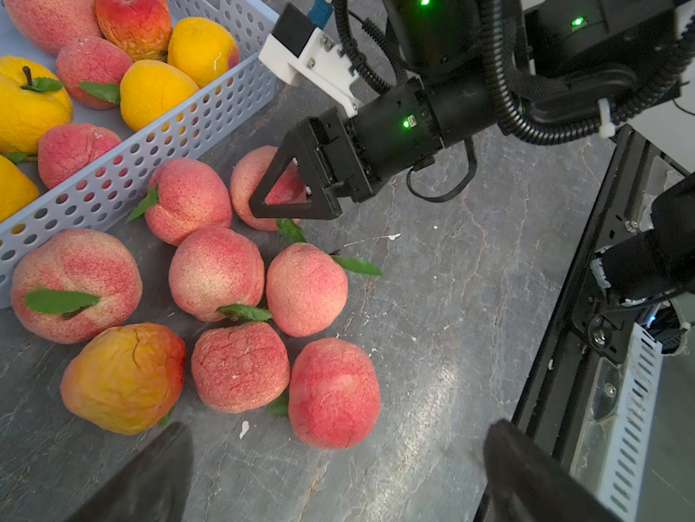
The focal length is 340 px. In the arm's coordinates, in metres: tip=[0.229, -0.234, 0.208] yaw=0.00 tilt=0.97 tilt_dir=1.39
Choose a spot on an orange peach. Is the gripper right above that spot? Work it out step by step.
Orange peach: pixel (216, 266)
Going straight down, the gripper lands at: (270, 433)
Offset right in the image ≈ -0.054 m
Offset up in the image ≈ 0.097 m
Image right, in the arm's axes = (cos(yaw), sin(yaw)) = (cos(0.00), sin(0.00)) = (1.000, 0.000)
Image up, in the arm's axes = (-sin(yaw), cos(yaw)) = (0.000, 1.000)
Move = offset right * image right + offset up * image up = -0.054 * (1.000, 0.000) + 0.097 * (0.000, 1.000) = (-0.054, 0.097) m
New position = tip + move = (0.229, -0.234) + (-0.054, 0.097) = (0.175, -0.137) m
Length of the move = sqrt((-0.054)^2 + 0.097^2) = 0.111 m
Lined up (within 0.02 m)? 0.111 >= 0.02, so no
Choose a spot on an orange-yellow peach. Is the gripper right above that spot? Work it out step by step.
Orange-yellow peach: pixel (123, 377)
Going straight down, the gripper lands at: (270, 433)
Offset right in the image ≈ -0.097 m
Offset up in the image ≈ 0.028 m
Image right, in the arm's axes = (cos(yaw), sin(yaw)) = (cos(0.00), sin(0.00)) = (1.000, 0.000)
Image up, in the arm's axes = (-sin(yaw), cos(yaw)) = (0.000, 1.000)
Move = offset right * image right + offset up * image up = -0.097 * (1.000, 0.000) + 0.028 * (0.000, 1.000) = (-0.097, 0.028) m
New position = tip + move = (0.229, -0.234) + (-0.097, 0.028) = (0.132, -0.206) m
Length of the move = sqrt((-0.097)^2 + 0.028^2) = 0.101 m
Lined up (within 0.02 m)? 0.101 >= 0.02, so no
